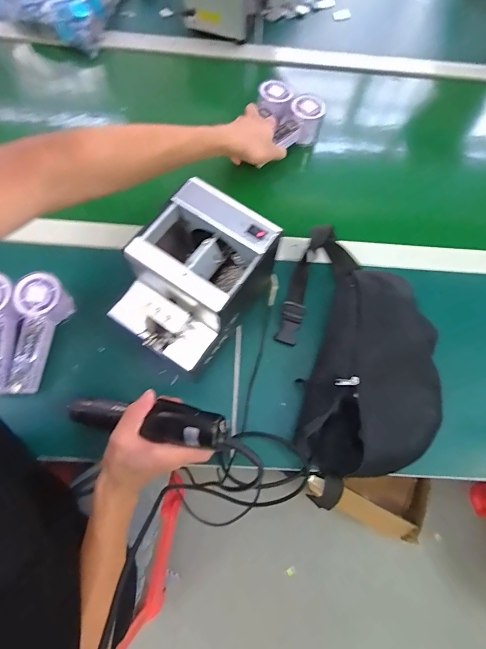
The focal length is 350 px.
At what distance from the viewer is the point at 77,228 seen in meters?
0.554

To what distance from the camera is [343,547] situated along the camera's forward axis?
130.7cm

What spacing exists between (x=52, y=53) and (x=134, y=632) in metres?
1.294

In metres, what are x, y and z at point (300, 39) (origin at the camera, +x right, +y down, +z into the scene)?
(0.131, -0.649, 0.795)

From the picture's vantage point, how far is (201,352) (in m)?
0.401

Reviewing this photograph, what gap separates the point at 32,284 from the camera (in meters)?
0.441

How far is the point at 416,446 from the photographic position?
0.421 metres

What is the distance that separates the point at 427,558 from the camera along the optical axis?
1218 mm

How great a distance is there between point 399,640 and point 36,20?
6.075 feet

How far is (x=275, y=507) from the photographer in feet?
4.109

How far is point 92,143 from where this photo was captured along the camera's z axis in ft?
1.166

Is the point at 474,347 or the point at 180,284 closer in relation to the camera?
the point at 180,284

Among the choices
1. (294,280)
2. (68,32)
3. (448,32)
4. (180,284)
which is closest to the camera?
(180,284)

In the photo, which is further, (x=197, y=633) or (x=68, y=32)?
(x=197, y=633)

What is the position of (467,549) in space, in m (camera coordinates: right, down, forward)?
(0.776, 0.776, 1.203)

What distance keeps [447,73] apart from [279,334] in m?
0.709

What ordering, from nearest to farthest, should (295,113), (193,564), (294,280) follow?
(294,280) → (295,113) → (193,564)

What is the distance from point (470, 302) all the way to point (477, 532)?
3.391 feet

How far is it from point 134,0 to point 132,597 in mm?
1142

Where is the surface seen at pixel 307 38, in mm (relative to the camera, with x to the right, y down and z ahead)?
(148, -658, 802)

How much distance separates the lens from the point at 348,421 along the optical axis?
0.438 meters

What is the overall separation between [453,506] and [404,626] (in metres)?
0.453

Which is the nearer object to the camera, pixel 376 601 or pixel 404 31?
pixel 404 31
